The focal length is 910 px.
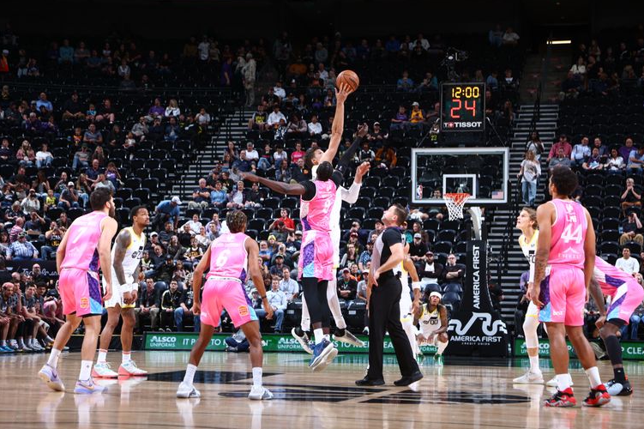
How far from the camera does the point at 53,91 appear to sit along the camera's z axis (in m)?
27.8

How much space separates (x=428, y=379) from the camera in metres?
11.2

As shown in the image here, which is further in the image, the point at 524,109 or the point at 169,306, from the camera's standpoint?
the point at 524,109

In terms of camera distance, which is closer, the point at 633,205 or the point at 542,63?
the point at 633,205

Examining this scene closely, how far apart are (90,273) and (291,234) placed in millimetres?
11324

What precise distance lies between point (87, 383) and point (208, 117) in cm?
1836

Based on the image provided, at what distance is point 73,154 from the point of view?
81.9 feet

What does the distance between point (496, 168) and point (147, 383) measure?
31.6 ft

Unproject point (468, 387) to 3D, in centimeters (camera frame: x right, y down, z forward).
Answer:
(163, 192, 1015)

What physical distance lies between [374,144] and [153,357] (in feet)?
33.6

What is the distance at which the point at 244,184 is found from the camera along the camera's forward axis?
23261mm

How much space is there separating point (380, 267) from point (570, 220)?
212 centimetres

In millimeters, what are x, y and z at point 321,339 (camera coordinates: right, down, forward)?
(-9, 1328, 9686)

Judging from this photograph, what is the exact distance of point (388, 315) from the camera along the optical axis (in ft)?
31.2

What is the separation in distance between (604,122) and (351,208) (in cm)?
714

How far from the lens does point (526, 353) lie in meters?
17.0

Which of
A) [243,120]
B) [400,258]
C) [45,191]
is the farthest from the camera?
[243,120]

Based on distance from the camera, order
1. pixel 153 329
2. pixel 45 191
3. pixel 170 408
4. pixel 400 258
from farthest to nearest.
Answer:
1. pixel 45 191
2. pixel 153 329
3. pixel 400 258
4. pixel 170 408

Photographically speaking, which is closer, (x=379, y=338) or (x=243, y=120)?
(x=379, y=338)

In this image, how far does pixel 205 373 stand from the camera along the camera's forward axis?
37.7 ft

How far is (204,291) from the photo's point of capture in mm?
8556

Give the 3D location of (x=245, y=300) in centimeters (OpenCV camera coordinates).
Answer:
(-71, 80, 849)

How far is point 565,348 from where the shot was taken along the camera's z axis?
806cm
